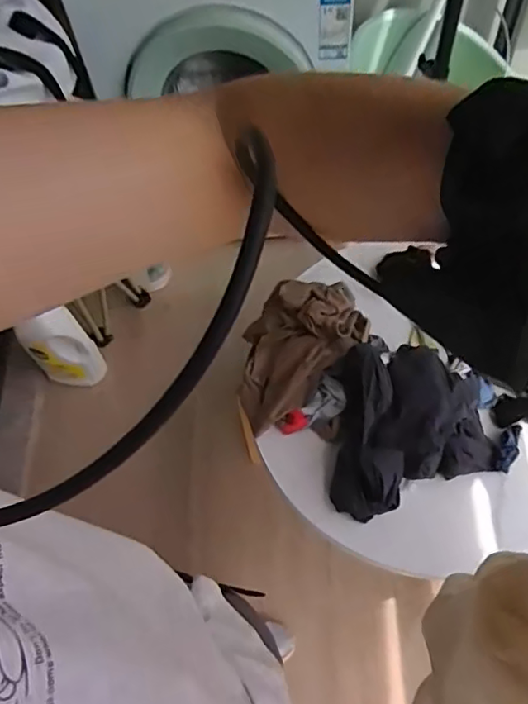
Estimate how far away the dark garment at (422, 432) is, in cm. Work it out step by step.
Endpoints: (332, 440), (514, 440)
Actual span ≈ 34.3 cm
Span in pixels = 514 - 332 = 182 px
Focal length ≈ 570 px
Depth = focal length × actual span / span in pixels = 570 × 34.3 / 182 = 107.4 cm
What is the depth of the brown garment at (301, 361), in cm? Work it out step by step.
Endpoints: (352, 291), (241, 410)
Actual span ≈ 33.2 cm
Span in pixels = √((352 - 241)² + (410 - 291)²) = 163 px
Depth = focal length × actual span / span in pixels = 570 × 33.2 / 163 = 116.1 cm
